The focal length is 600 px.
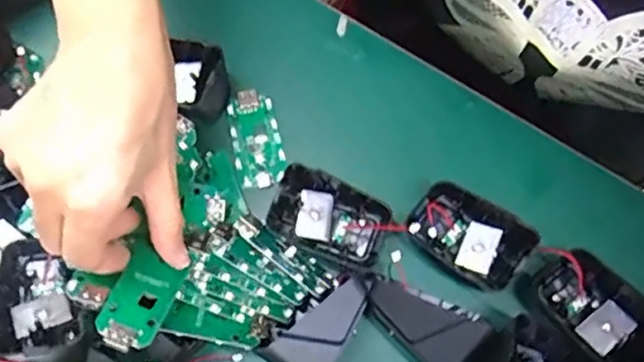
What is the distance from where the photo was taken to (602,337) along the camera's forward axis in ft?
1.10

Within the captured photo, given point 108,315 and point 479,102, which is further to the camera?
point 479,102

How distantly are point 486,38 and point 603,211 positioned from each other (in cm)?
13.8

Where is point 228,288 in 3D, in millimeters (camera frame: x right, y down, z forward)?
(-52, 61, 338)

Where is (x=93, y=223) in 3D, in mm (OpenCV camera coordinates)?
(-101, 19, 266)

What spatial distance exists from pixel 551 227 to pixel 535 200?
0.065 ft

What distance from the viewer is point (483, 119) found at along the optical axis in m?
0.40

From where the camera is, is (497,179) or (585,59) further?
(497,179)

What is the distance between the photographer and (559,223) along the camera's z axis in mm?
376

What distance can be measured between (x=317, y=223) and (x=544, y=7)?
0.17 meters

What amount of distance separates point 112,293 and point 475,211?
21.0 cm

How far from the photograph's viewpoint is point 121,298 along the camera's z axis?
0.31 metres

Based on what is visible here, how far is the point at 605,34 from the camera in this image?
0.964ft

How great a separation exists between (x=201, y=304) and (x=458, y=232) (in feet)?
0.51

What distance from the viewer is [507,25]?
12.57 inches

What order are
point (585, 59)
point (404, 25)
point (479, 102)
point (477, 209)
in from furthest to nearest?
point (404, 25)
point (479, 102)
point (477, 209)
point (585, 59)

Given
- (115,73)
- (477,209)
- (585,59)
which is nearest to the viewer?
(115,73)

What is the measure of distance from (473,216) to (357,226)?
70 mm

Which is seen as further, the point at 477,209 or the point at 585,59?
the point at 477,209

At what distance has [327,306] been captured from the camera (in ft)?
1.17

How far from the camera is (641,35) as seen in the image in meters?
0.28

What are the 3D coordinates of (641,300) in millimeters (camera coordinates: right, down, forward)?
(180, 67, 339)

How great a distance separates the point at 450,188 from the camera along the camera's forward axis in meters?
0.36
